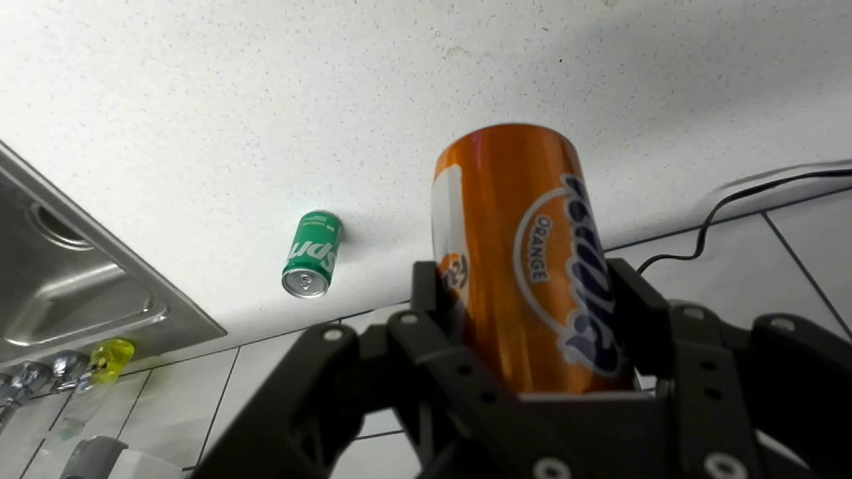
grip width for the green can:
5.3 centimetres
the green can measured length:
11.1 centimetres
